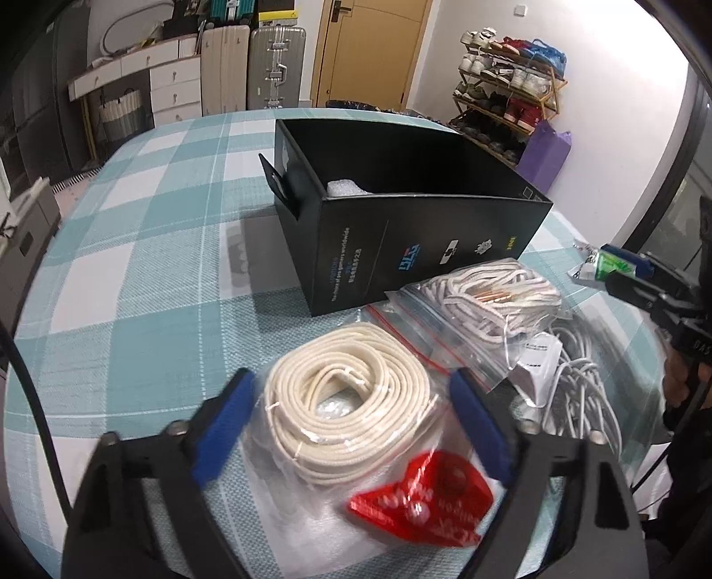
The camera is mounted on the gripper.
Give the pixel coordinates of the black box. <401, 215>
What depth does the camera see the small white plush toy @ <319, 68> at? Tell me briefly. This image doesn't seem to have a small white plush toy in it.
